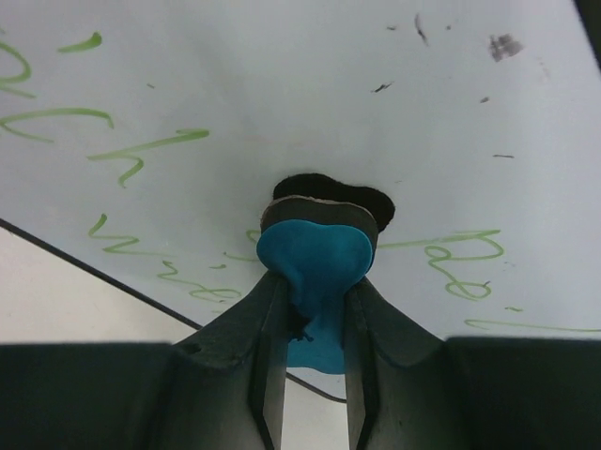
> Depth comparison between the point at x=500, y=328 and the point at x=40, y=147: which is farther?
The point at x=500, y=328, it's more distant.
> Quick one: depth of the point at x=158, y=254?
It's roughly 0.169 m from the lens.
> Would the point at x=535, y=373 be farther from the viewpoint than the point at x=348, y=346?
No
> From the camera's point of view, is the point at x=269, y=85 more than 0.07 m away?
Yes
> Less than 0.2 m from the camera: is that where the point at x=510, y=202 is?
Yes
